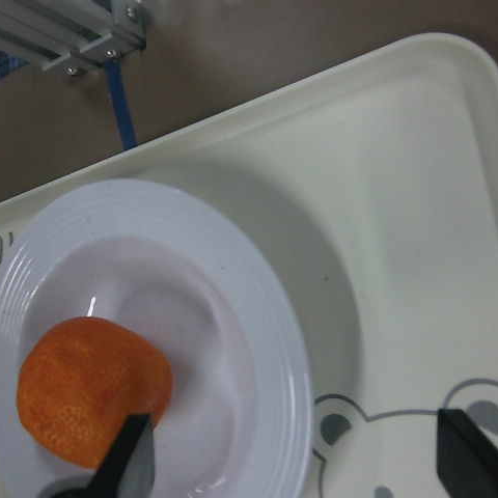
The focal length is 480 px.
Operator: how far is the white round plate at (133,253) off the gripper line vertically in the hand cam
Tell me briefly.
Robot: Approximately 43 mm up.
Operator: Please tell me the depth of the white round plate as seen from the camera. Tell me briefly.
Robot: Somewhere near 269 mm.
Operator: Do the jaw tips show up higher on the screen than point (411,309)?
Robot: No.
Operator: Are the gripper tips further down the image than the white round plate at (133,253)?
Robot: Yes.
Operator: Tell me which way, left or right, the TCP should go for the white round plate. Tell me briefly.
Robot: Left.
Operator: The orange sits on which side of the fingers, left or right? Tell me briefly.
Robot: Confirmed: left.
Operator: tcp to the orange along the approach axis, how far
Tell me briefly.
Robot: About 67 mm along the axis.
